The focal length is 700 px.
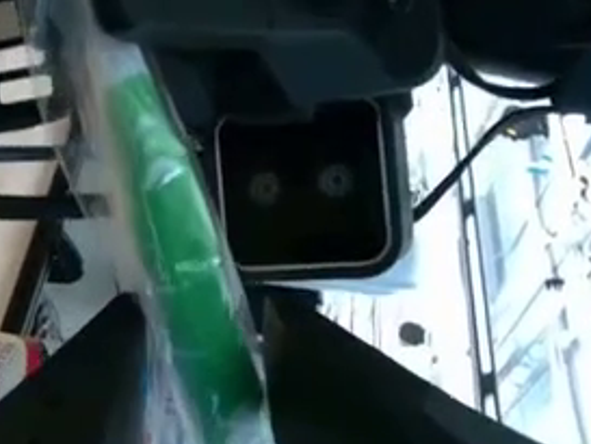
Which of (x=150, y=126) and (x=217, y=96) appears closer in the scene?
(x=150, y=126)

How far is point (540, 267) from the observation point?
462.3 centimetres

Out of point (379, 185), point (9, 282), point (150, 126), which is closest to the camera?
point (150, 126)

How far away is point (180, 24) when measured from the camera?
0.092 m

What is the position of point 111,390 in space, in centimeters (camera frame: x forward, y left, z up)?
(7.1, 1.9, -1.7)

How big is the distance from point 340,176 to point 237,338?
0.092 metres

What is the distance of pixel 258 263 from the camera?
18.9 cm

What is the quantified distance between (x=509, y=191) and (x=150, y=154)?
5.009 meters

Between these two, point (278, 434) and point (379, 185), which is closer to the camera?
point (278, 434)

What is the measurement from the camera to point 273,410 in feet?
0.321

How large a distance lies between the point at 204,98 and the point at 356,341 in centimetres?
7.3

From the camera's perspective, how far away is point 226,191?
0.624ft

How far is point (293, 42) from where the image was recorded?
12.0 centimetres

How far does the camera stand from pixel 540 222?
15.401 feet

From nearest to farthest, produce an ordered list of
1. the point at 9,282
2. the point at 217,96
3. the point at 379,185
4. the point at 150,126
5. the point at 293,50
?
1. the point at 150,126
2. the point at 293,50
3. the point at 217,96
4. the point at 379,185
5. the point at 9,282

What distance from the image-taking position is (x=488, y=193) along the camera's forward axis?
501.1 cm

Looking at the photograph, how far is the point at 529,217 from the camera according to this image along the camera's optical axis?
4770 millimetres

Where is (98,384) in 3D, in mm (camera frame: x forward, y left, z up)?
(72, 21, -17)

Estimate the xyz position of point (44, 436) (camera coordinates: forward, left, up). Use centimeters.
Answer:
(6.1, 2.2, -1.9)

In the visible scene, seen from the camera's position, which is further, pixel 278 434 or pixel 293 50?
pixel 293 50

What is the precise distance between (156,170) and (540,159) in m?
4.974

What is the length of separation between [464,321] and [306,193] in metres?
4.706
